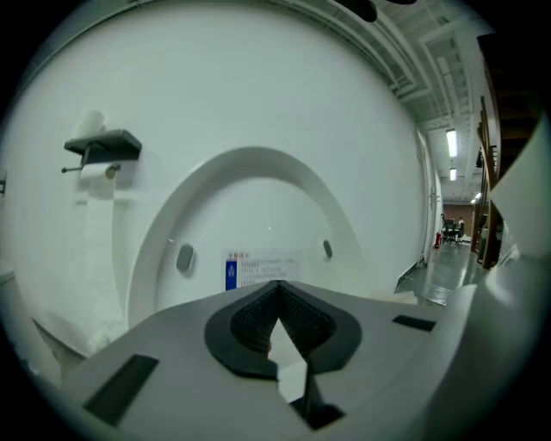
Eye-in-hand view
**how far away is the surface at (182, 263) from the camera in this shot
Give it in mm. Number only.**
151

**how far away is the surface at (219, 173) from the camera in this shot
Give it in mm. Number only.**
200

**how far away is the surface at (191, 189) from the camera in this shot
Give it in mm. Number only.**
167

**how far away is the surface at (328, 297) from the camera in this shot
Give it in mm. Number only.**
73

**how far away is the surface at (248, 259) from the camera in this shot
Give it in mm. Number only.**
208

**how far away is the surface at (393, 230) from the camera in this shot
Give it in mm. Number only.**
655

